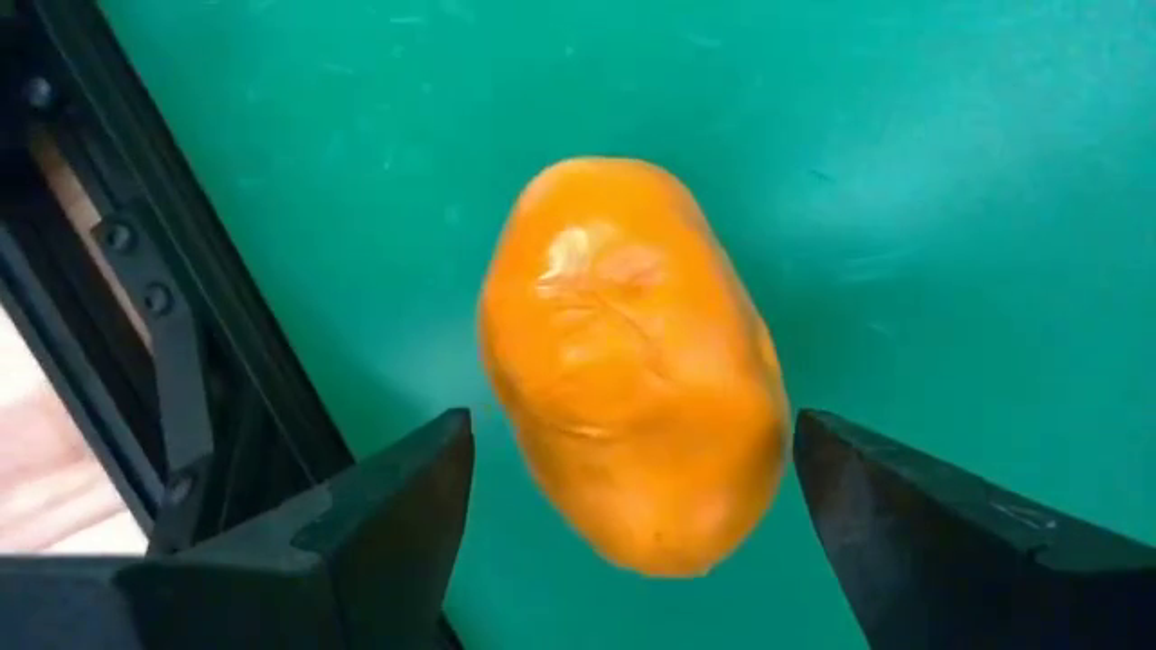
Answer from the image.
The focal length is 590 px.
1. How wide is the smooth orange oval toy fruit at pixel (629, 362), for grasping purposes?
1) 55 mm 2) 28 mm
1
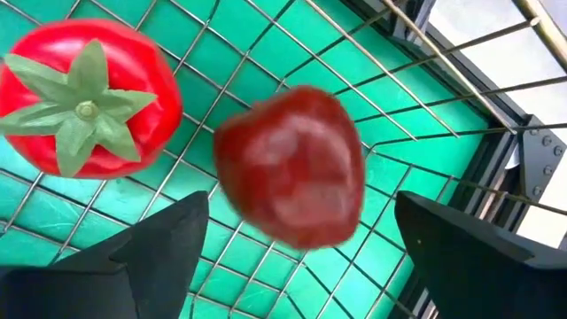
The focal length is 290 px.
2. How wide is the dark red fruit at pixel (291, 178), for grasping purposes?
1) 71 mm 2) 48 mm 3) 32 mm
1
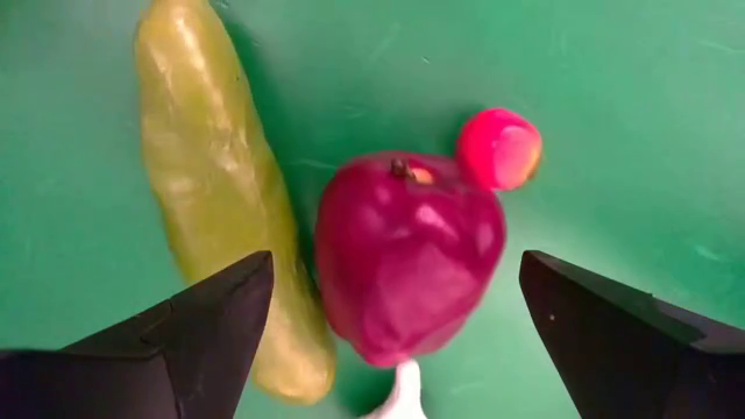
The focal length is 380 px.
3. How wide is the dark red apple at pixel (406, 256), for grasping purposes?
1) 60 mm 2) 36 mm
1
